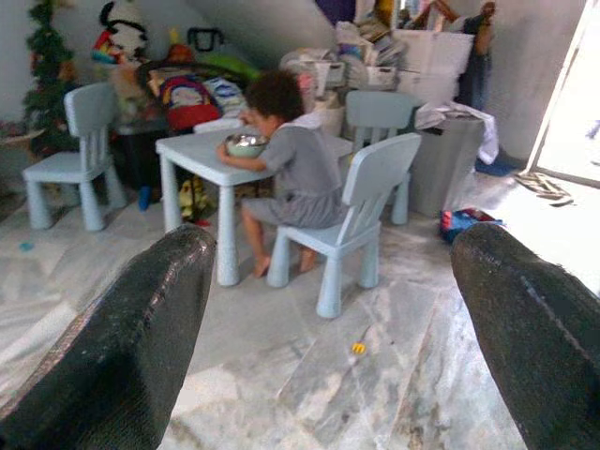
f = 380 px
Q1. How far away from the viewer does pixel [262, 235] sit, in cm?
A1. 137.3 cm, roughly.

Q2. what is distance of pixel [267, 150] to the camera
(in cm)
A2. Depth: 123.8 cm.

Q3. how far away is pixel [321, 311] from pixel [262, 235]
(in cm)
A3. 34.2 cm

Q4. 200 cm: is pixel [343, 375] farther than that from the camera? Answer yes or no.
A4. No.

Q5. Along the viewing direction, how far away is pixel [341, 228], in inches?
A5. 51.6 in.

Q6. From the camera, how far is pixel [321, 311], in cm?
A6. Looks like 130.2 cm.

